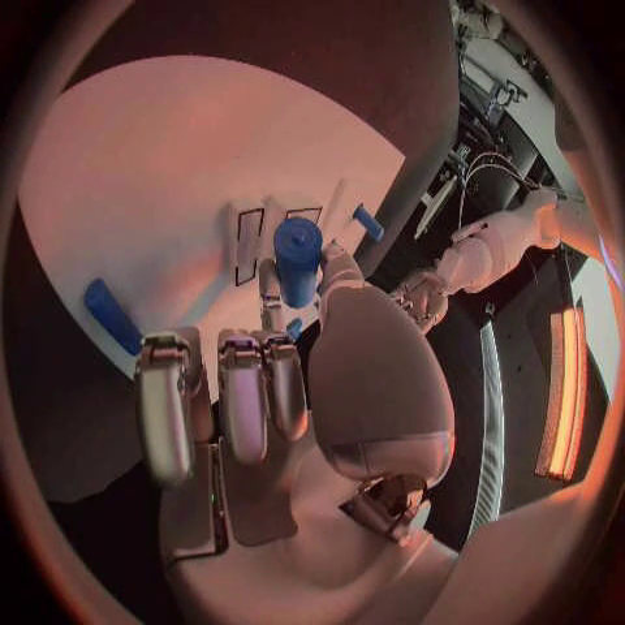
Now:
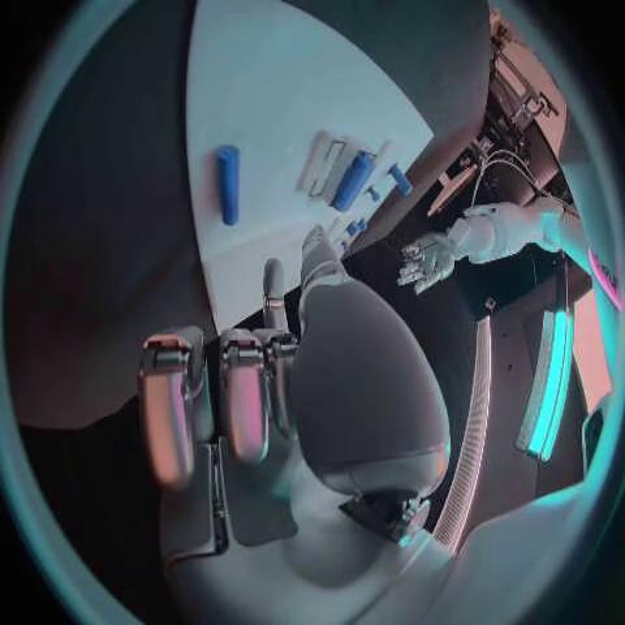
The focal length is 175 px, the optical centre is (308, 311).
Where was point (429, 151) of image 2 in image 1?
[401, 178]
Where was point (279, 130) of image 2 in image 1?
[159, 233]
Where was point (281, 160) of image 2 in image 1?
[181, 262]
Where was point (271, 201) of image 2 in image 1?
[190, 305]
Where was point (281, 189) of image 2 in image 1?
[198, 290]
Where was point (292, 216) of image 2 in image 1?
[230, 308]
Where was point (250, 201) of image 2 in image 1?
[162, 315]
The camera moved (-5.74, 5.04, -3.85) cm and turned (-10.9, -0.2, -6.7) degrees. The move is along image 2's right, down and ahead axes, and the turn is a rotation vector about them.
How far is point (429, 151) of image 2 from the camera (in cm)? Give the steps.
Same point in image 1: (401, 178)
Lens distortion: too large to triangulate
Depth by eye ≈ 27.6 cm
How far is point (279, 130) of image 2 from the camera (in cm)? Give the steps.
Same point in image 1: (159, 233)
Lens distortion: too large to triangulate
Depth by eye ≈ 10.4 cm
